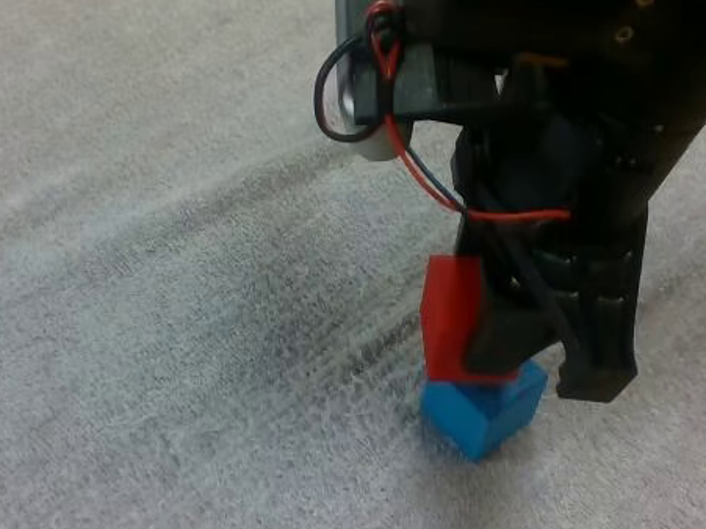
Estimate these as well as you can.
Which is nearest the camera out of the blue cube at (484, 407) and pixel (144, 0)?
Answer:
the blue cube at (484, 407)
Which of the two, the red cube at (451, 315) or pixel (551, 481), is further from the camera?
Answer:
pixel (551, 481)
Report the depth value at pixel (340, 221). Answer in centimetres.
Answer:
56.7cm
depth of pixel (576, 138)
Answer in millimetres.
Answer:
288mm
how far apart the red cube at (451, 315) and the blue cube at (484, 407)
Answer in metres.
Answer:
0.070m
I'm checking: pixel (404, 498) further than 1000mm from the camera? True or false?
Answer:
false
